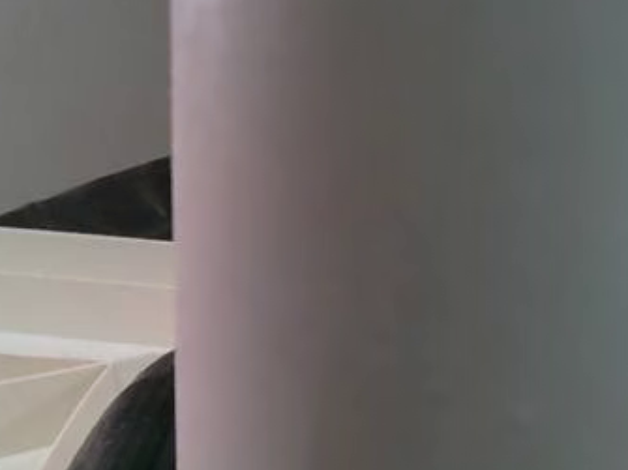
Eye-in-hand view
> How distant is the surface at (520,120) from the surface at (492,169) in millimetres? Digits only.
3
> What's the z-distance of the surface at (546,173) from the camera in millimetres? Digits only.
48
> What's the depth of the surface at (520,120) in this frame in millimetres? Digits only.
47
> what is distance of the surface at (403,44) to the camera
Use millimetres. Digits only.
47
